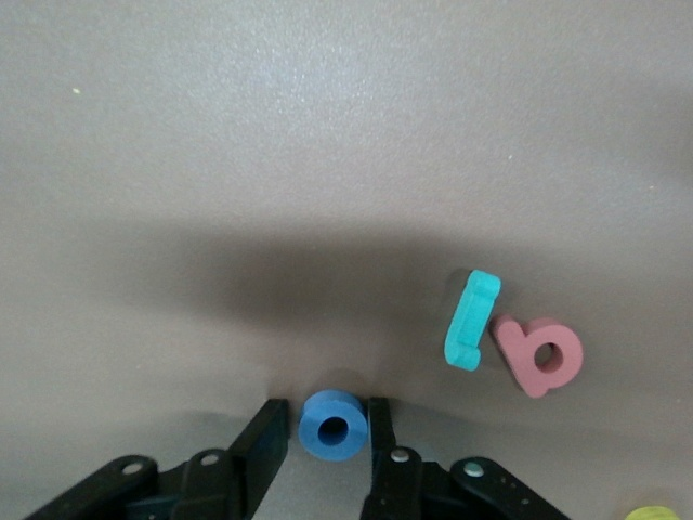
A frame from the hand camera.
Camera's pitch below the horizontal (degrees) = 78
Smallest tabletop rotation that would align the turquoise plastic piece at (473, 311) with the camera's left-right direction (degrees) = 74
